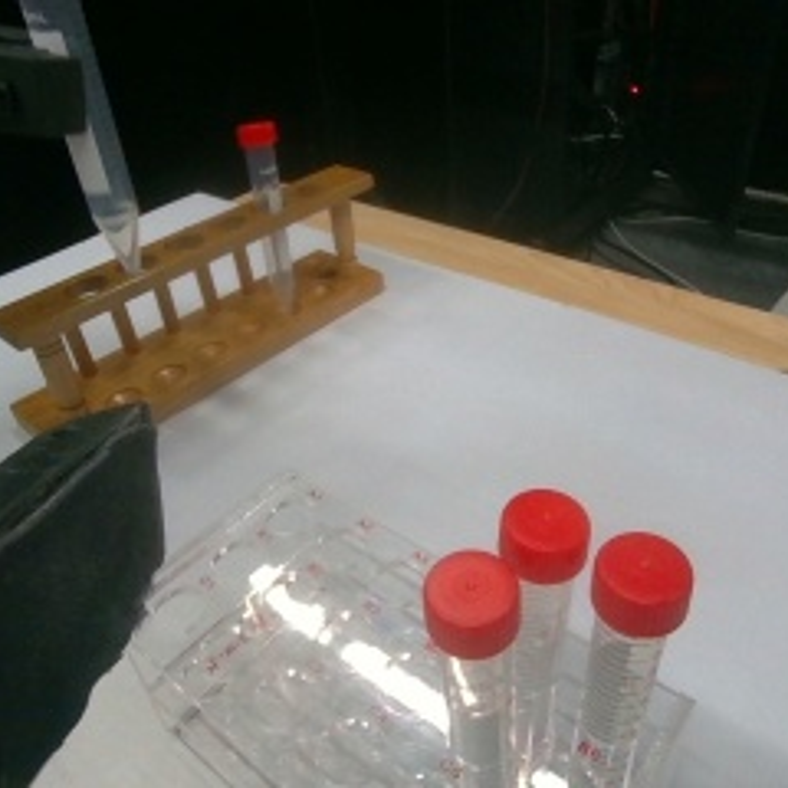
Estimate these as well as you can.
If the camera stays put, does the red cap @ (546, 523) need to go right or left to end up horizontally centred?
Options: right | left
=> left
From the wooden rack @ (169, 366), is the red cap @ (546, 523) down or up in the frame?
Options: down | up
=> down
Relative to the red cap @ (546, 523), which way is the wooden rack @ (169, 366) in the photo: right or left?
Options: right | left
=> left
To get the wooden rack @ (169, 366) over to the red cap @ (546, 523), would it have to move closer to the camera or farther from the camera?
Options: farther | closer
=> closer
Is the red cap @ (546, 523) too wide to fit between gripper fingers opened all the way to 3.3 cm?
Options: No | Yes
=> No
